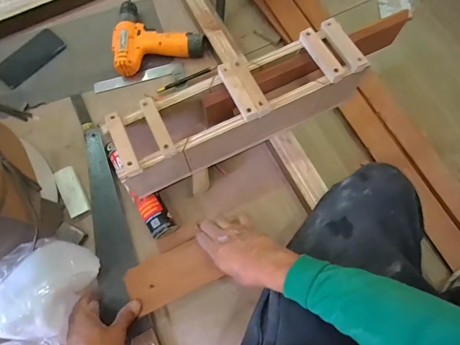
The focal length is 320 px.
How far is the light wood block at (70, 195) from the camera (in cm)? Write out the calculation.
Edges: (62, 168), (81, 214)
Physical size: about 9.9 cm
Size in pixels = sqrt((81 - 62)^2 + (214 - 168)^2) = 50 px
Depth = focal length * physical size / size in pixels = 320 * 9.9 / 50 = 63.4 cm
